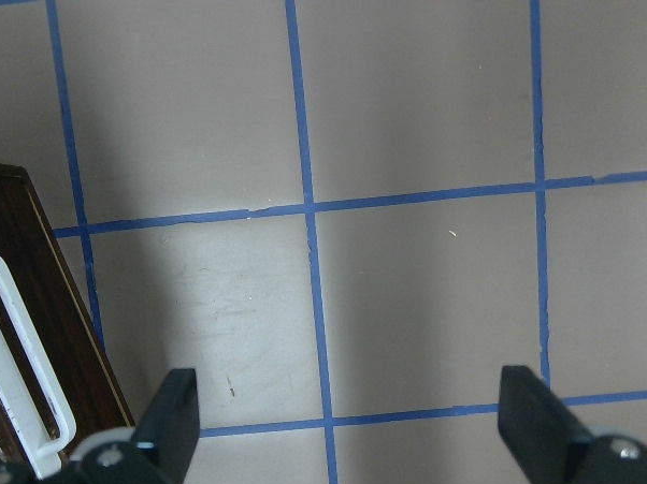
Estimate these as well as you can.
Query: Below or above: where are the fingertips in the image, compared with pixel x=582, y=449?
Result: Above.
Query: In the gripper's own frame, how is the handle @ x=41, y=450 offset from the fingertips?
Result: Left by 8.7 inches; down by 5.9 inches; forward by 7.4 inches.
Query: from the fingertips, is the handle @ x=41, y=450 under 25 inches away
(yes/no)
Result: Yes.
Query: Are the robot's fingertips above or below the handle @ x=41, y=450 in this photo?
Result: Above.
